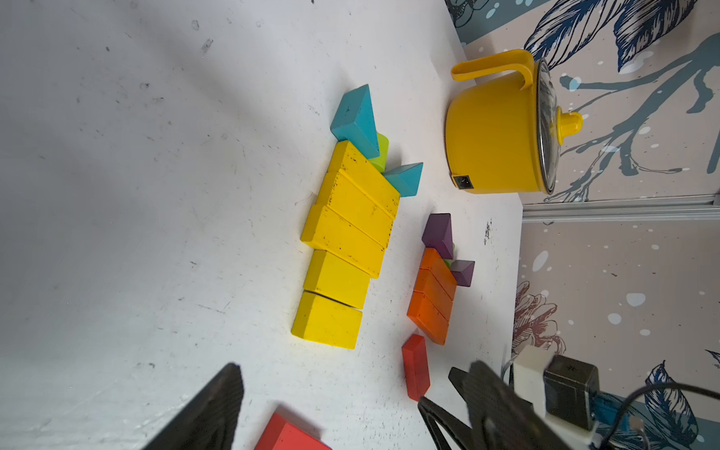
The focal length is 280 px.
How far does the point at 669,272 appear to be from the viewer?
651 millimetres

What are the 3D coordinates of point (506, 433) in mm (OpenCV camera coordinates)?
(38, 51, 75)

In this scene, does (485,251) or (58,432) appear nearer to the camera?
(58,432)

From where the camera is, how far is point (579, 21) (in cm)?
44.6

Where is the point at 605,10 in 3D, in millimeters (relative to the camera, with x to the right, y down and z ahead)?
(374, -307, 425)

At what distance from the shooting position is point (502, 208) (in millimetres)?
674

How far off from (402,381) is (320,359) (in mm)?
140

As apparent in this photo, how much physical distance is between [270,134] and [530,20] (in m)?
0.507

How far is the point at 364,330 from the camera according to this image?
0.273m

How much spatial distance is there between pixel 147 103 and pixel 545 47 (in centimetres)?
60.9

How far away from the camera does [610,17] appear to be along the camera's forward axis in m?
0.432

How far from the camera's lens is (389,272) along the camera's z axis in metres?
0.306

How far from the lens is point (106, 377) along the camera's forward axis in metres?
0.128

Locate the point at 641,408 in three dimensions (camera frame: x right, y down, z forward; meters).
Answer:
(0.565, 0.345, 0.584)

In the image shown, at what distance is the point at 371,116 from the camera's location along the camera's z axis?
0.235m

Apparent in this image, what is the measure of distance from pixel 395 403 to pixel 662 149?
742 mm

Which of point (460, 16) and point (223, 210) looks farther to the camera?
point (460, 16)

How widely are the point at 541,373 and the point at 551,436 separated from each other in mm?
170

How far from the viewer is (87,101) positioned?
0.122m

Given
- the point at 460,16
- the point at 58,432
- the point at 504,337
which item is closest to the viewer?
the point at 58,432

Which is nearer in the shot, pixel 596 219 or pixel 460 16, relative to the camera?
pixel 460 16

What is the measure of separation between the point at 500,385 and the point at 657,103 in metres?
0.721

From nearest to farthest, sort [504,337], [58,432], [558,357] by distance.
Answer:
[58,432] → [558,357] → [504,337]
